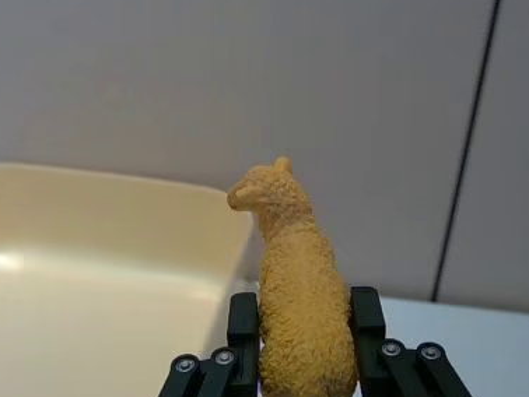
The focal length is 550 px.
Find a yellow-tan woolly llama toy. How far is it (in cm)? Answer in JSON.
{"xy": [295, 301], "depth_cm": 16.2}
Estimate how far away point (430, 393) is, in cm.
14.1
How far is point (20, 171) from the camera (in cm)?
41.8
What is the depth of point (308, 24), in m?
0.341
